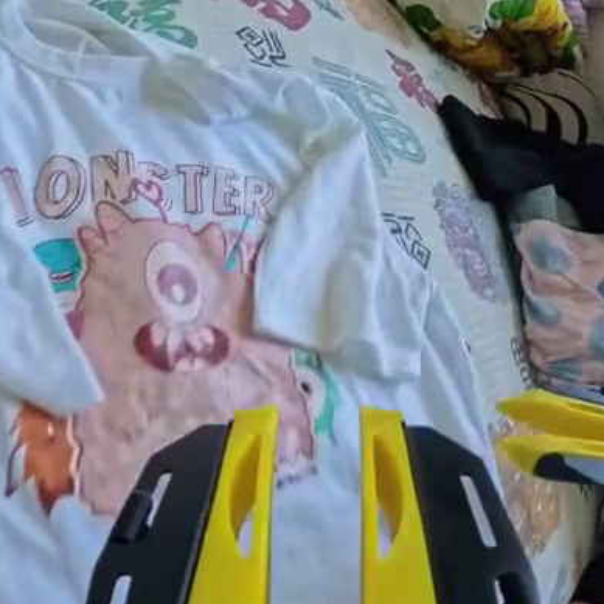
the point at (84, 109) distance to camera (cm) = 28.8
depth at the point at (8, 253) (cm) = 22.6
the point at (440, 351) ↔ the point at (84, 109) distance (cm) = 37.1
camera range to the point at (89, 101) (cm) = 29.2
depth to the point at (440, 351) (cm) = 41.3
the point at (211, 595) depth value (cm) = 6.2
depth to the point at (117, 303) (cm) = 25.1
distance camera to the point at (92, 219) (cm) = 26.3
